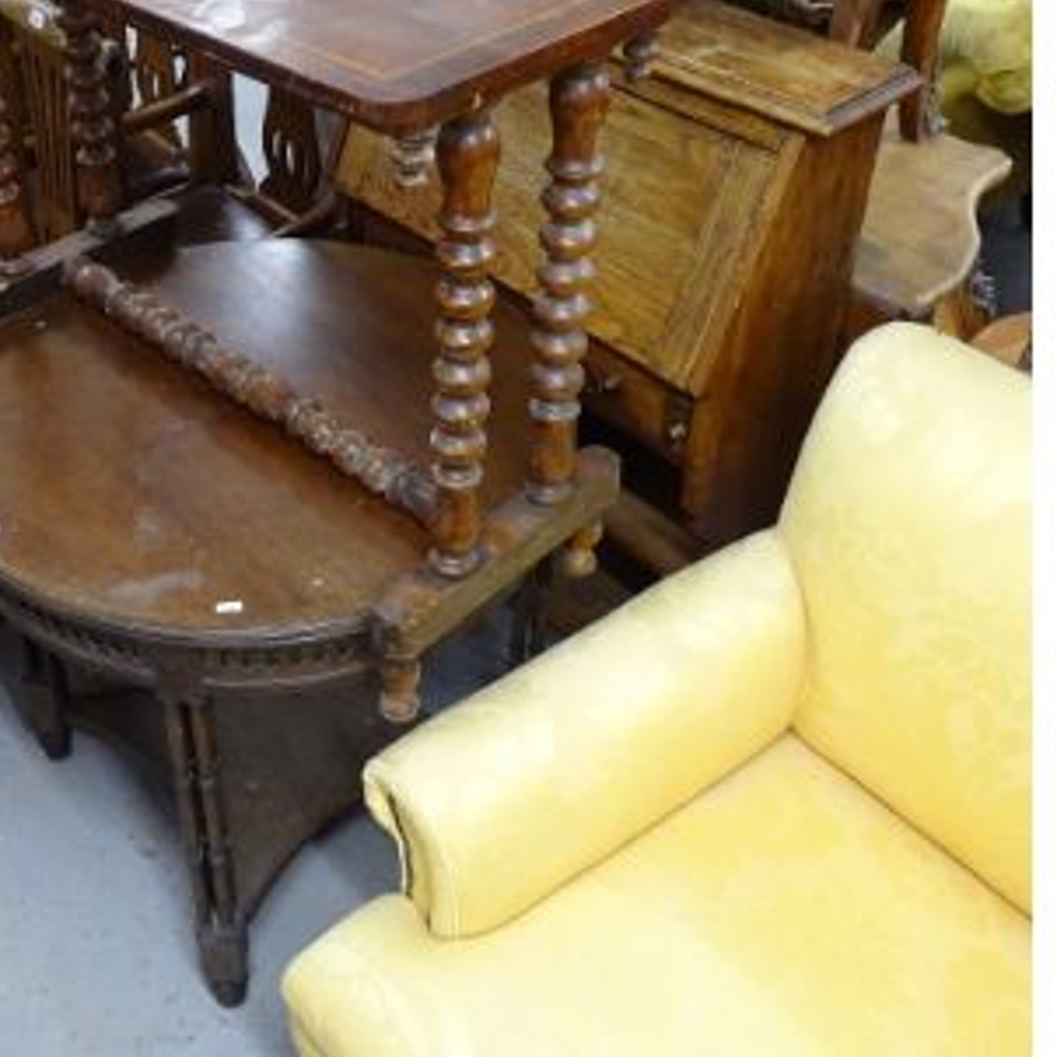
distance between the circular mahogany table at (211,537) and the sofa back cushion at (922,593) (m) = 0.68
